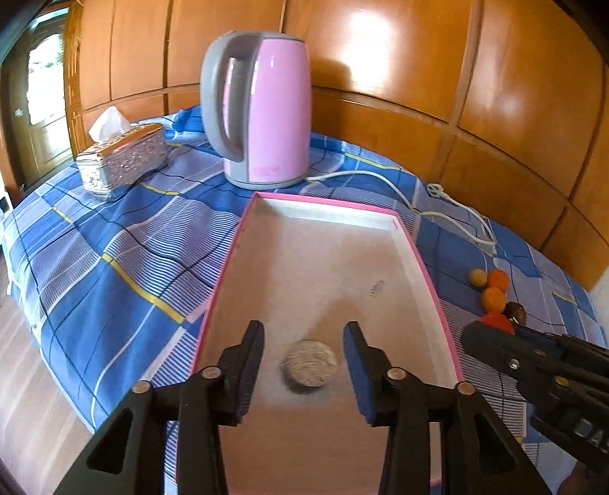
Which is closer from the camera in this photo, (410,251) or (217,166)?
(410,251)

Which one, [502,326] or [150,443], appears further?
[502,326]

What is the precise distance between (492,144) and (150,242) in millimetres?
621

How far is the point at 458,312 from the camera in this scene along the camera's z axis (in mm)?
222

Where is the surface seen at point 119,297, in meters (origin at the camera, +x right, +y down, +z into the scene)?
(-0.175, 0.044, 0.173)

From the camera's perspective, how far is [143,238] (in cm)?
24.5

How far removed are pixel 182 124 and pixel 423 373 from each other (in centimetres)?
73.6

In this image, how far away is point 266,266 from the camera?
22.8 cm

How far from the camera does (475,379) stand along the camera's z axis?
15.8 centimetres

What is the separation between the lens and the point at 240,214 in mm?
297

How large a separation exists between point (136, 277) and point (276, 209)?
181 millimetres

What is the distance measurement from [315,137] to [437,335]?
43.6cm

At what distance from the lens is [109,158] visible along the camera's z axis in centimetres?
27.5

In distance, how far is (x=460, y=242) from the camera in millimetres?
314

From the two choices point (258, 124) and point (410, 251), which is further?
point (258, 124)

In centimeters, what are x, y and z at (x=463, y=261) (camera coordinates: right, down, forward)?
(22.7, 1.7, 28.9)

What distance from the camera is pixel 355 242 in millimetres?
277

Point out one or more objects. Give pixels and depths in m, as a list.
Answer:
- pink electric kettle [262,108]: 0.272 m
- silver tissue box [122,161]: 0.303 m
- pink-rimmed tray [422,274]: 0.215 m
- blue checked cloth [108,257]: 0.204 m
